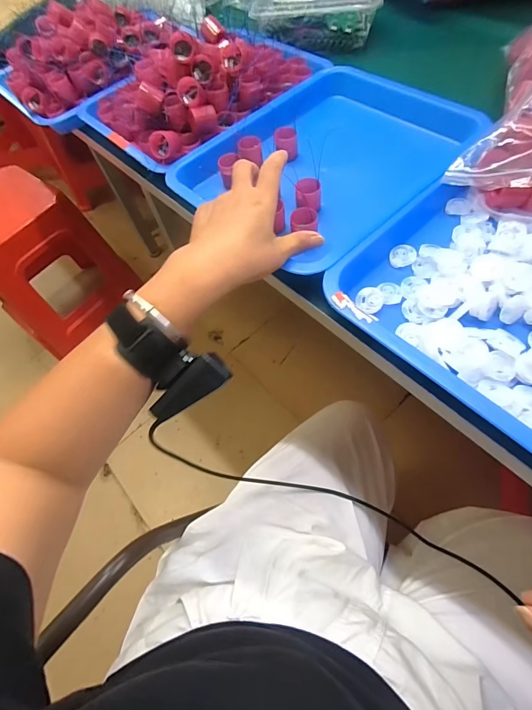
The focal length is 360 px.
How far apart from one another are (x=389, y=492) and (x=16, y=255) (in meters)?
1.093

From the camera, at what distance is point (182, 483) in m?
1.036

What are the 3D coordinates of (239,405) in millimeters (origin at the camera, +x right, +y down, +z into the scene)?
(-82, 154, 1102)

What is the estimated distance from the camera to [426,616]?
424 millimetres

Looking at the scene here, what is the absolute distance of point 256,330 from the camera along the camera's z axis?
4.258 ft

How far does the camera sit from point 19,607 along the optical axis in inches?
7.61

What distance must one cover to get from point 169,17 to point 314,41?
0.264m

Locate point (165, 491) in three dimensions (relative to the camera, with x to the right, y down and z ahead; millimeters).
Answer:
(-290, 392, 1036)

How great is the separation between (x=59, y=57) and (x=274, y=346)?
870mm

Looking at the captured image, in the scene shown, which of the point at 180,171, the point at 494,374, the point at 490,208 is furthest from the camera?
the point at 180,171

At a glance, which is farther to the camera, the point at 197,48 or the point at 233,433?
the point at 233,433

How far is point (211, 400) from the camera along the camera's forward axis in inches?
43.15

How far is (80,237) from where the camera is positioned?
1107 mm

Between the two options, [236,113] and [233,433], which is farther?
[233,433]

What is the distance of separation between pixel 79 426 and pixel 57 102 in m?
0.609

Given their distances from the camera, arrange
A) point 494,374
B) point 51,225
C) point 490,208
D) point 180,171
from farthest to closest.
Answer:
point 51,225, point 180,171, point 490,208, point 494,374

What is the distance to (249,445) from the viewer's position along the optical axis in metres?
1.064

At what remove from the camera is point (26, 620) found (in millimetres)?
197

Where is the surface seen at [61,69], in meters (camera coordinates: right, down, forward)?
(-0.325, -0.453, 0.572)

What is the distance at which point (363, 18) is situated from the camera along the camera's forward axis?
577 millimetres

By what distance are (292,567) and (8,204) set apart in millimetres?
1229

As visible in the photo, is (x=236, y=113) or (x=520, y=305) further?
(x=236, y=113)

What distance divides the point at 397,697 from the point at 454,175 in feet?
1.673
